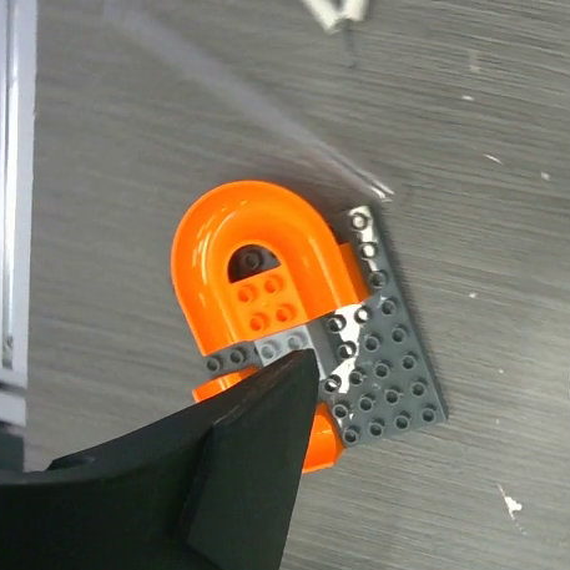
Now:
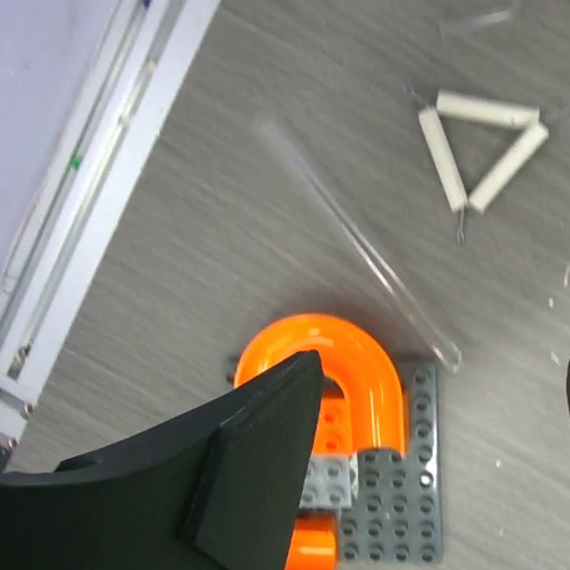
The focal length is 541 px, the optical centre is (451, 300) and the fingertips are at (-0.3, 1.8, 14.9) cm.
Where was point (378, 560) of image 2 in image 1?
[381, 435]
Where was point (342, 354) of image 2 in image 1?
[264, 218]
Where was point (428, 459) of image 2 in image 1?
[394, 310]
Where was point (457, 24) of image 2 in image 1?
out of view
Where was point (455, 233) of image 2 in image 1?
[344, 59]
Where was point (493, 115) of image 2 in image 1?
out of view
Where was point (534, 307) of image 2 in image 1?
[451, 109]
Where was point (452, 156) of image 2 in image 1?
out of view
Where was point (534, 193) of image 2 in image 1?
out of view
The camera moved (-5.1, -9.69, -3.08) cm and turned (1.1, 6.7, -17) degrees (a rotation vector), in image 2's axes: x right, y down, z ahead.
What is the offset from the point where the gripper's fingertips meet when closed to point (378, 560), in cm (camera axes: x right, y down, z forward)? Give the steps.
In image 1: (381, 435)
Lens distortion: small
Without the rotation = (381, 435) rotated by (-1.1, -6.7, 17) degrees = (276, 413)
Disparity in y = 413 - 560 = -147 px
Pixels from centre = 413 - 300 = 113 px
Depth = (focal length * move down - pixels from centre * move ahead) / disparity = (541 * (-9.69) - 113 * (-3.08)) / (-147) = (-5242.29 - (-348.04)) / (-147) = -4894.25 / (-147) = 33.3 cm
Right of the camera = (x - centre x) * depth / focal length = (378 - 451) * 33.3 / 541 = -4.5 cm
Down from the camera = (y - centre y) * depth / focal length = (560 - 300) * 33.3 / 541 = 16.0 cm
From the fingertips = (right, down, depth) - fingertips = (-4.5, 16.0, 33.3) - (-0.3, 1.8, 14.9) = (-4.2, 14.2, 18.4) cm
Would closing now pinch that exact spot? no
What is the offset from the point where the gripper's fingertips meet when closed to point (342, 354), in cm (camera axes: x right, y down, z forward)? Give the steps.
In image 1: (264, 218)
Lens distortion: small
Without the rotation = (264, 218) rotated by (-1.1, -6.7, 17) degrees = (224, 162)
Disparity in y = 162 - 354 = -192 px
Pixels from centre = 162 - 300 = -138 px
Depth = (focal length * move down - pixels from centre * move ahead) / disparity = (541 * (-9.69) - (-138) * (-3.08)) / (-192) = (-5242.29 - 425.04) / (-192) = -5667.33 / (-192) = 29.5 cm
Right of the camera = (x - centre x) * depth / focal length = (342 - 451) * 29.5 / 541 = -5.9 cm
Down from the camera = (y - centre y) * depth / focal length = (354 - 300) * 29.5 / 541 = 2.9 cm
From the fingertips = (right, down, depth) - fingertips = (-5.9, 2.9, 29.5) - (-0.3, 1.8, 14.9) = (-5.6, 1.1, 14.6) cm
Would closing now pinch that exact spot? no
